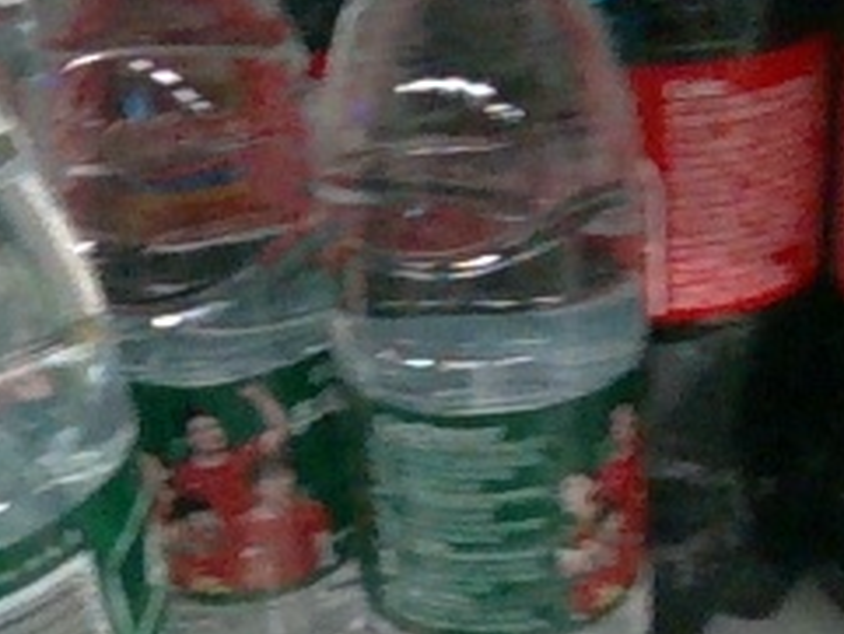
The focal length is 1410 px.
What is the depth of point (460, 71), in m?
0.24
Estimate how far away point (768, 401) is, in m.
0.33
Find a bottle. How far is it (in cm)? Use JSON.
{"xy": [481, 134], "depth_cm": 24.2}
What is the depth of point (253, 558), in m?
0.30
